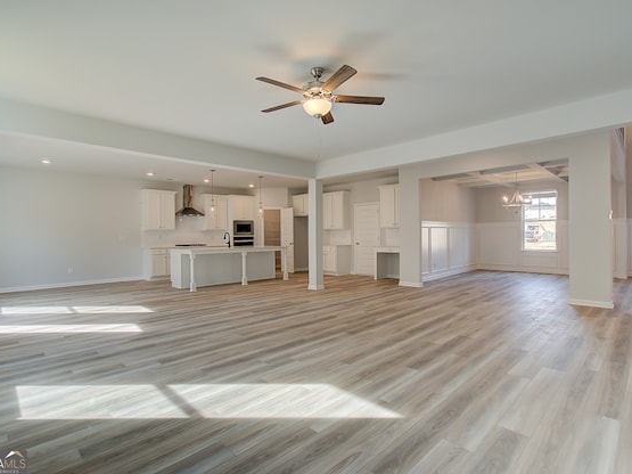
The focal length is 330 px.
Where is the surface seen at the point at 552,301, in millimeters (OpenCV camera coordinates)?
(4144, 1126, 5751)

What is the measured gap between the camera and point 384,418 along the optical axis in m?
2.17

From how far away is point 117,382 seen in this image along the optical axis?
2.81 metres

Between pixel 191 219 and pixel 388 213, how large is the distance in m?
6.03

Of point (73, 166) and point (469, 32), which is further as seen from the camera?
point (73, 166)

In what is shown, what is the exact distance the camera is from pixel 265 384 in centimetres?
270

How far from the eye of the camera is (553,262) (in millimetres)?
9493

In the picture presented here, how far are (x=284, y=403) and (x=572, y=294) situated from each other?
5553 millimetres

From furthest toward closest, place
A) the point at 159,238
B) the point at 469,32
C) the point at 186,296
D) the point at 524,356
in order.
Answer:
1. the point at 159,238
2. the point at 186,296
3. the point at 524,356
4. the point at 469,32

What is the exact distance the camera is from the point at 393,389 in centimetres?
258

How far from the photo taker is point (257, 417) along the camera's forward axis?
222cm

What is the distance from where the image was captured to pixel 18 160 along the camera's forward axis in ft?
23.1

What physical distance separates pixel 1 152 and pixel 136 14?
240 inches

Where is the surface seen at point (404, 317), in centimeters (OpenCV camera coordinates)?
(128, 116, 477)

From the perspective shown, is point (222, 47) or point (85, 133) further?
point (85, 133)

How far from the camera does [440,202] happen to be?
9033mm

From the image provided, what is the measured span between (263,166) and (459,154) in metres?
3.59

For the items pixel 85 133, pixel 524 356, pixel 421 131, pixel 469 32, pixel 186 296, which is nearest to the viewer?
pixel 469 32

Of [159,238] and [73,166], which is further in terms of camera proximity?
[159,238]

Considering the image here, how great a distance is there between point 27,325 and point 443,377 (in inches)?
213

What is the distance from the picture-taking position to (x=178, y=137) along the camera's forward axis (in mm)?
5404

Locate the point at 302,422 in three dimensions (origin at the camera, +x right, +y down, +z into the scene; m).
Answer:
(-0.09, 1.20, 2.16)

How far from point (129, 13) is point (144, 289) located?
21.4ft
